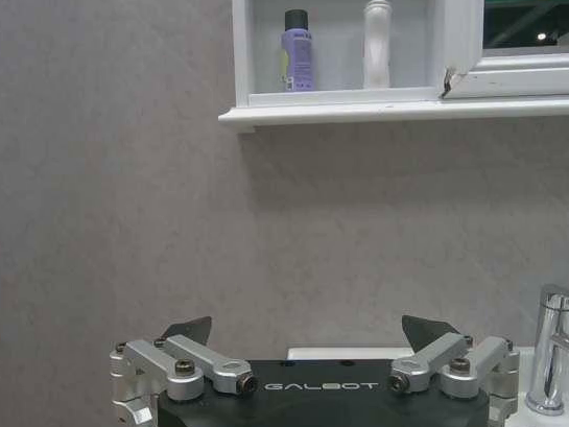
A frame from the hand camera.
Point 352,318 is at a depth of 67.0 cm.
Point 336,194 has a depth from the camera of 65.2 cm.
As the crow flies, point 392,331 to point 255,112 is 41.1 cm.
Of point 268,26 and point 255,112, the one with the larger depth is point 268,26.
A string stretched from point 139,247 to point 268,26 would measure 41.2 cm.
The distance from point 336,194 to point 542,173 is 31.5 cm.
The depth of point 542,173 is 62.4 cm.
